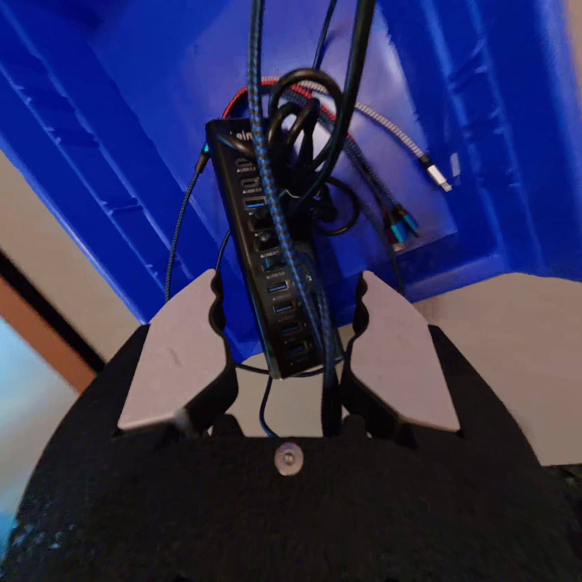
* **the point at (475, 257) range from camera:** 146 millimeters
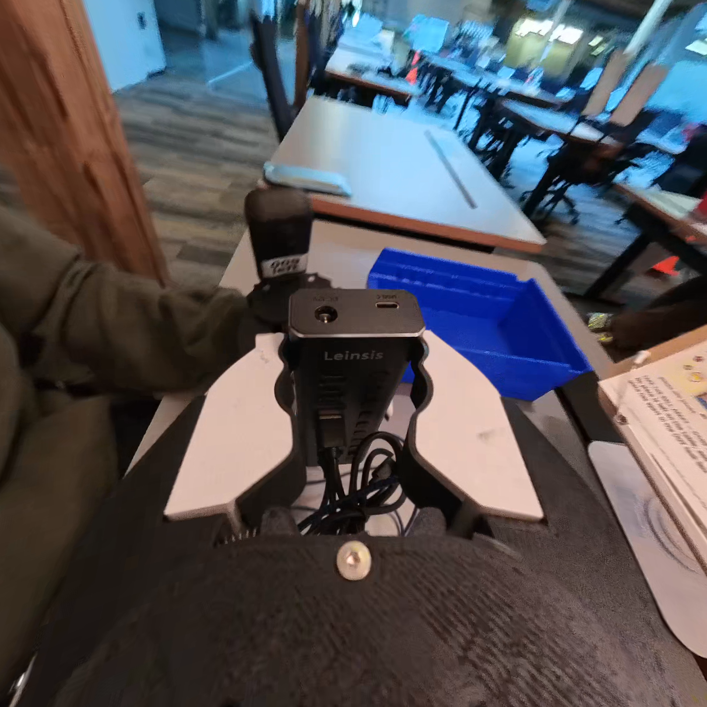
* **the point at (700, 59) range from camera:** 4160 millimeters
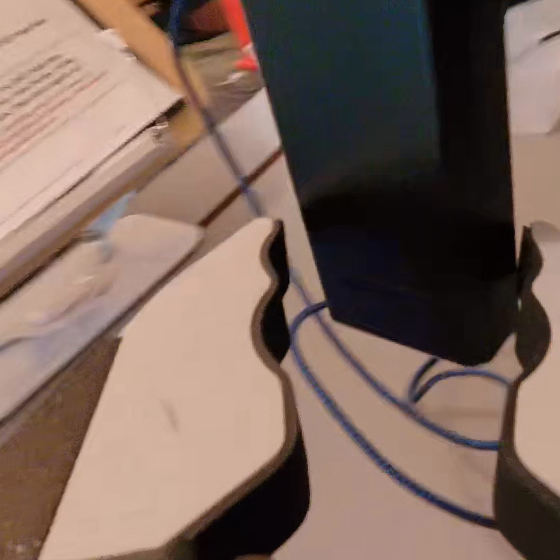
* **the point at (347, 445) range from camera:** 280 millimeters
